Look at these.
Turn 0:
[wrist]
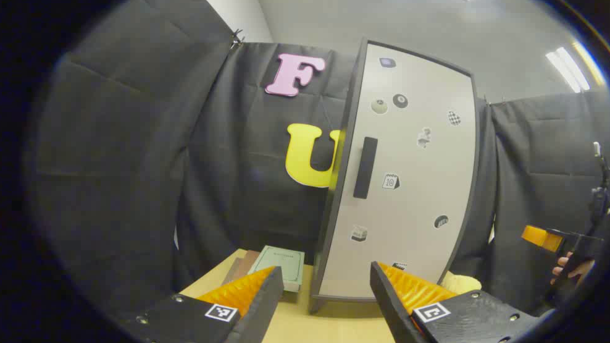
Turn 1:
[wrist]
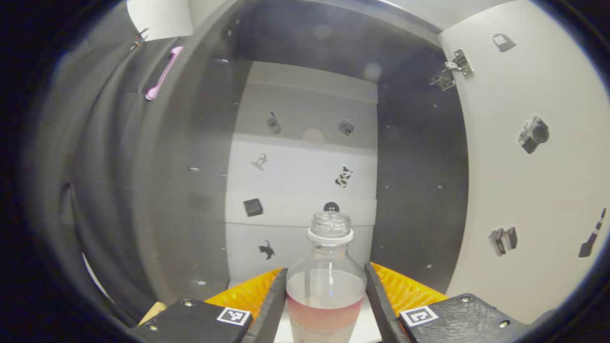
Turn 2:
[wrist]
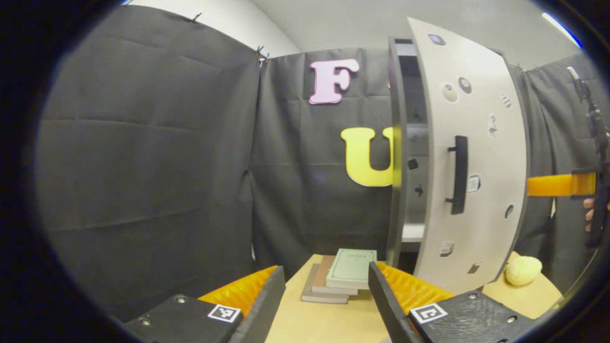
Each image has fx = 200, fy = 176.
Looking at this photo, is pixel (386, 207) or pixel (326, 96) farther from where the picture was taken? Pixel (326, 96).
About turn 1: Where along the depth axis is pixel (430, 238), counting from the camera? 30.5 centimeters.
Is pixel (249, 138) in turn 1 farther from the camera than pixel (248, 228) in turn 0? No.
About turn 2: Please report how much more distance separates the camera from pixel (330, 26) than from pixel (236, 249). 104.2 centimeters.
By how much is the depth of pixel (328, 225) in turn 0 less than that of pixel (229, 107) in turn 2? 59.3 centimeters.
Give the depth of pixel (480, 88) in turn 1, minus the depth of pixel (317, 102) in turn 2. -97.7 centimeters.
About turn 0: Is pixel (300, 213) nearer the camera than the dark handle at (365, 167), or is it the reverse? The dark handle at (365, 167).
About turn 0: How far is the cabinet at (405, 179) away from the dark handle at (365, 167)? 12.1 centimeters.
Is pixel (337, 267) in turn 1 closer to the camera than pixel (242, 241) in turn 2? Yes.
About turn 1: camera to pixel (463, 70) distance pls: 21.9 centimeters.
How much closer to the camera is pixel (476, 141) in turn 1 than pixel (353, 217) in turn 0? 25.5 centimeters.
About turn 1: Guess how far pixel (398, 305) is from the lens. 7.0 centimeters.
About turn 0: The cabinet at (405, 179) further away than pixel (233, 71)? No.
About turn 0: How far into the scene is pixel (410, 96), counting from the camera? 46.5 centimeters.
